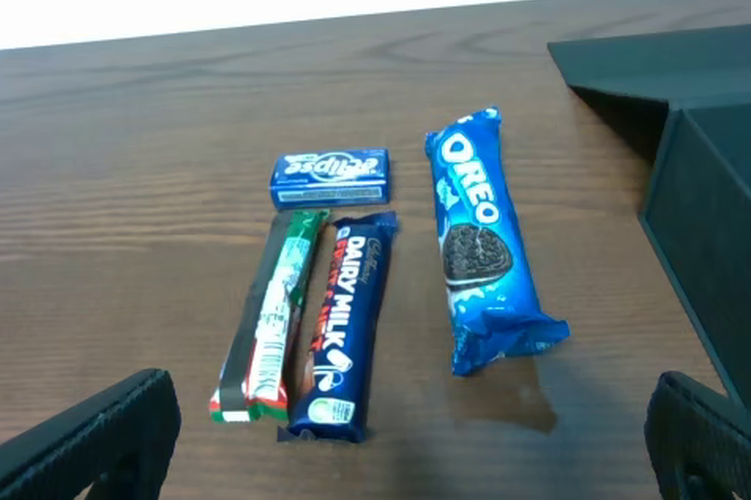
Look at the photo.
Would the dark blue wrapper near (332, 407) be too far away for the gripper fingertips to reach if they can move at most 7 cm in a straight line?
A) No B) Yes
B)
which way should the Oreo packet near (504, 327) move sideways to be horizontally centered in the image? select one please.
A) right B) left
B)
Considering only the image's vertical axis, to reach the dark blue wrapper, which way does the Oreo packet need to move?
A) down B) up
A)
